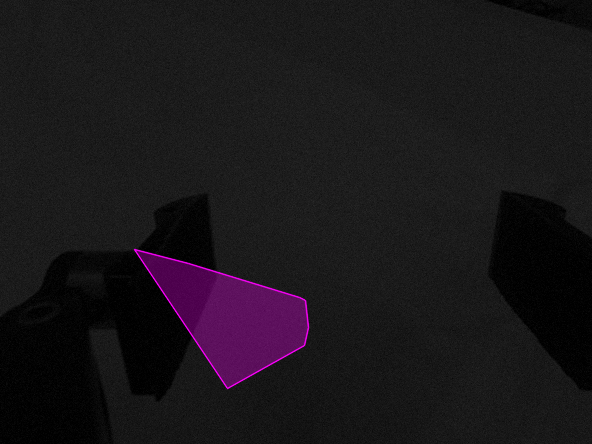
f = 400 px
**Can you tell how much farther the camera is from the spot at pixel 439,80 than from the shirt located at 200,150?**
Roughly 5.2 cm.

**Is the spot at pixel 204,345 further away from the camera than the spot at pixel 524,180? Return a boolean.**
False

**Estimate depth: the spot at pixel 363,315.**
Roughly 14.8 cm.

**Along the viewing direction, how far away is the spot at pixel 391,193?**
Roughly 19.1 cm.

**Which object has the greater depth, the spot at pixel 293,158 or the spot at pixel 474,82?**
The spot at pixel 474,82.

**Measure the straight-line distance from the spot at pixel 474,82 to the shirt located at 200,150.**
Roughly 17.8 cm.

